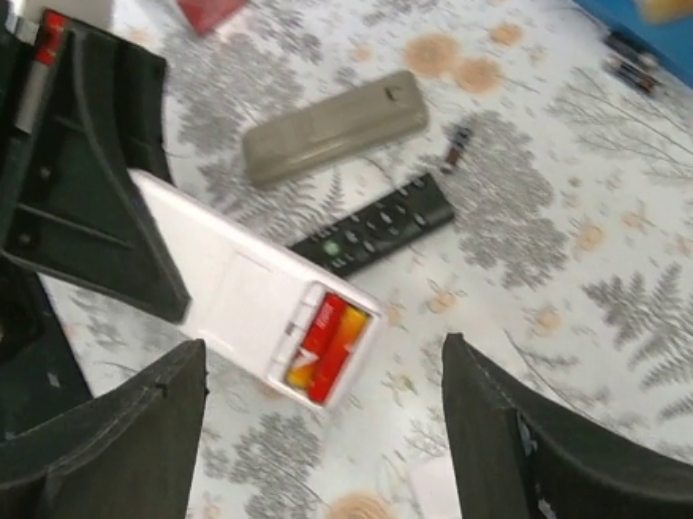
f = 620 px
closer to viewer the spot at (272, 347) vs the spot at (679, 458): the spot at (272, 347)
farther target (the spot at (304, 502), the spot at (518, 445)): the spot at (304, 502)
the spot at (318, 102) z-depth: 44.1 cm
the spot at (304, 502) to the spot at (272, 347) straight line: 15.0 cm
